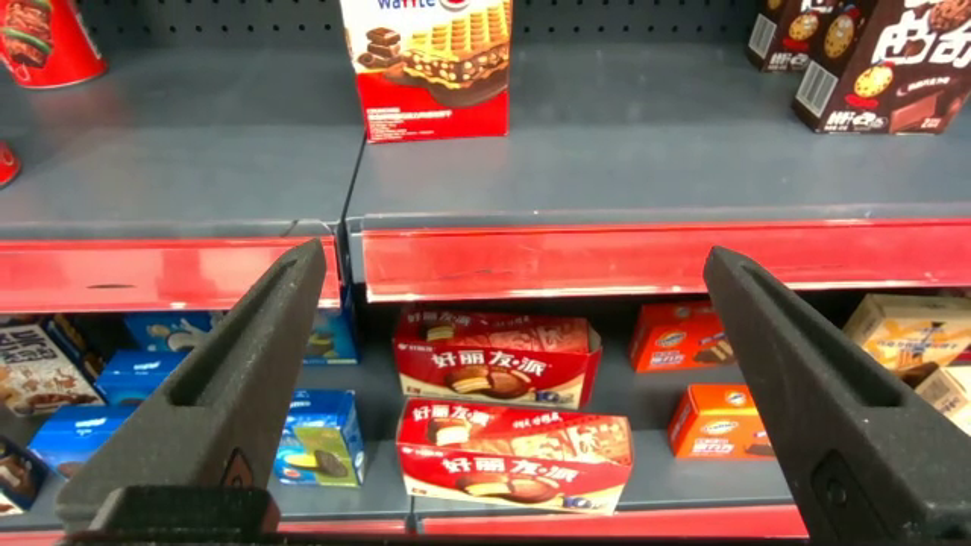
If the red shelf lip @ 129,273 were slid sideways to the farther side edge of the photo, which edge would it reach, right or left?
right

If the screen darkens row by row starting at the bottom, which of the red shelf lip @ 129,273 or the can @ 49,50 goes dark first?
the red shelf lip

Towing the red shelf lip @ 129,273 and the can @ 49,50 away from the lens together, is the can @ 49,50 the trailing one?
no

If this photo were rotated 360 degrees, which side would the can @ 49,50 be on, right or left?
left

